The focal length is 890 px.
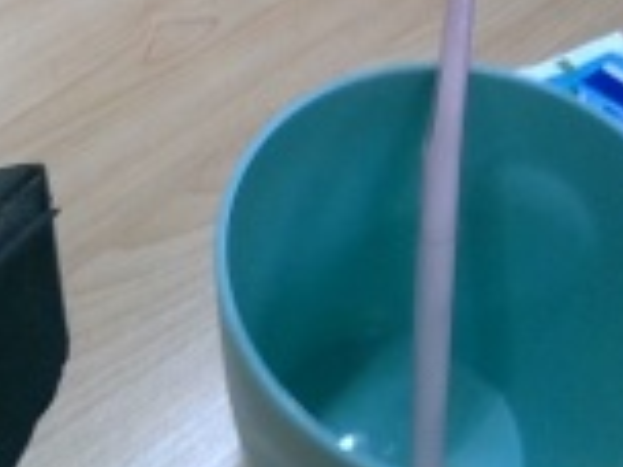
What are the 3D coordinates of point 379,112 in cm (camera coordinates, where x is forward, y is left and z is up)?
(17.6, -1.4, 2.4)

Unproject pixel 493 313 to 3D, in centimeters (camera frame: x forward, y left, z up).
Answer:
(21.7, -4.5, -2.0)

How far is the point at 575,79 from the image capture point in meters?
0.296

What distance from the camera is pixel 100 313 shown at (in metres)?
0.248

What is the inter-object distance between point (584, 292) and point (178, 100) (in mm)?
155

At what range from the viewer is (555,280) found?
0.643ft

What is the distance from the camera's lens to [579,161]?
0.574ft

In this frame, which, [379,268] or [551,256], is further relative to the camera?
[379,268]

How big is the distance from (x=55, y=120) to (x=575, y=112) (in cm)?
17.4

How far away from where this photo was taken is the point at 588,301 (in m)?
0.189

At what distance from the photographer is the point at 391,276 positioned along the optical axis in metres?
0.223

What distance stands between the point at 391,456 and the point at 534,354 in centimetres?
4.6

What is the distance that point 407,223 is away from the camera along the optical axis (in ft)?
0.681

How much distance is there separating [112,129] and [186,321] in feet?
0.238

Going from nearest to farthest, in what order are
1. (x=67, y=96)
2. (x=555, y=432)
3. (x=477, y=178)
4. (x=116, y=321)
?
(x=477, y=178)
(x=555, y=432)
(x=116, y=321)
(x=67, y=96)

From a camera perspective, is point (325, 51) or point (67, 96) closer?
point (67, 96)

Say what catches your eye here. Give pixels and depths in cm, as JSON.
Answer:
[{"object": "mug", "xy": [530, 350], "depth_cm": 21.5}]

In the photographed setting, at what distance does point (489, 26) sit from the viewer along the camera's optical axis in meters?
0.324
